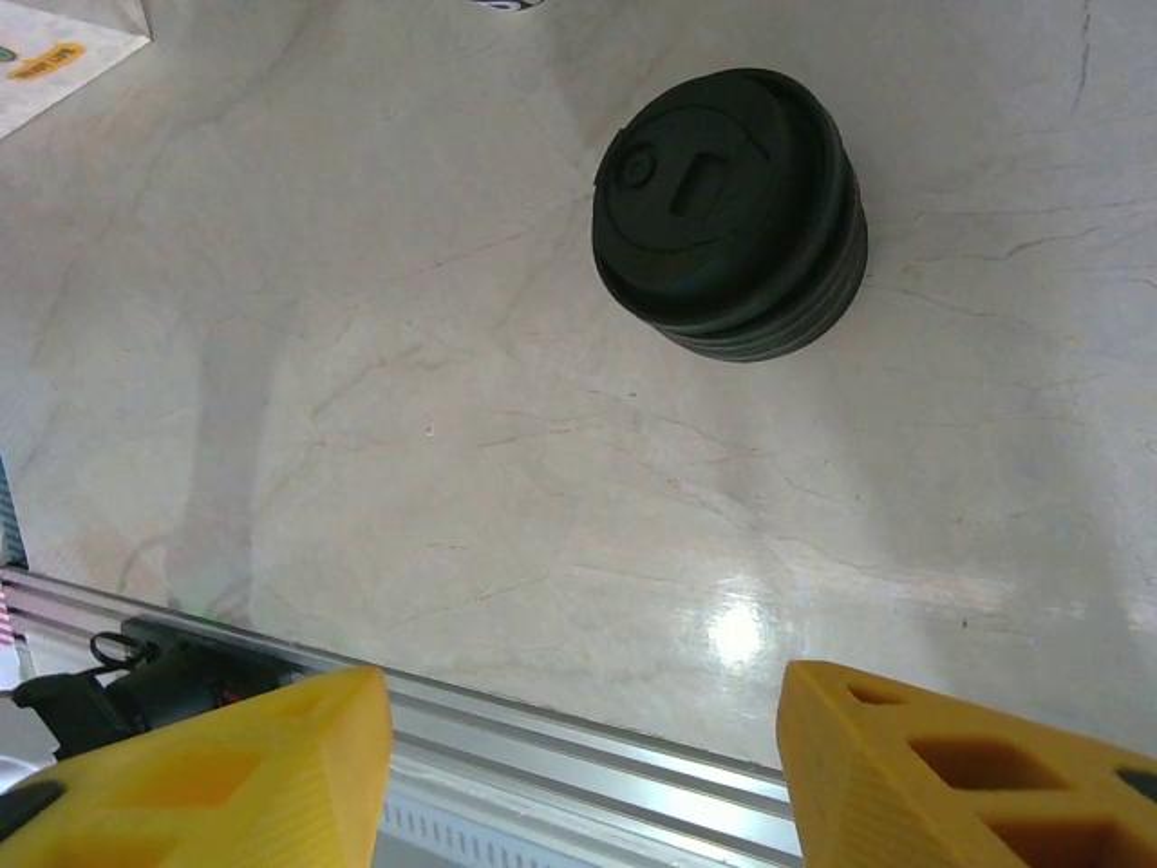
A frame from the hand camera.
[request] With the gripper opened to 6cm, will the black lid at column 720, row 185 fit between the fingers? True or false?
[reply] false
